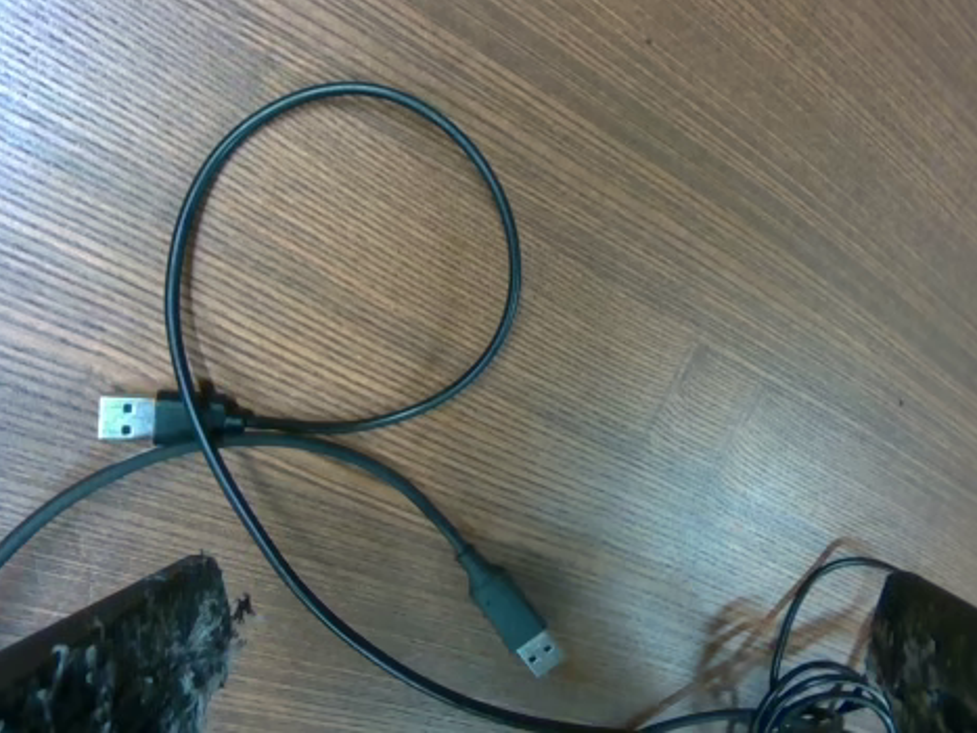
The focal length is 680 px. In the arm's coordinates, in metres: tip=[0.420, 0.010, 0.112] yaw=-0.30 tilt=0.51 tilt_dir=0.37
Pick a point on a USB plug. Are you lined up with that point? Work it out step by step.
USB plug: pixel (151, 419)
Going straight down, the gripper lands at: (394, 412)
Gap right in the image ≈ -0.065 m
Gap up in the image ≈ 0.003 m
Image right, in the arm's axes = (cos(yaw), sin(yaw)) = (cos(-0.30), sin(-0.30)) = (0.955, -0.296)
Image up, in the arm's axes = (-sin(yaw), cos(yaw)) = (0.296, 0.955)
Move = gap right · image right + gap up · image up = -0.065 · (0.955, -0.296) + 0.003 · (0.296, 0.955) = (-0.061, 0.022) m
Target = tip + move = (0.420, 0.010) + (-0.061, 0.022) = (0.359, 0.032) m
Distance to move = √((-0.061)² + 0.022²) = 0.065 m
Lined up (within 0.02 m)? 0.065 ≥ 0.02, so no
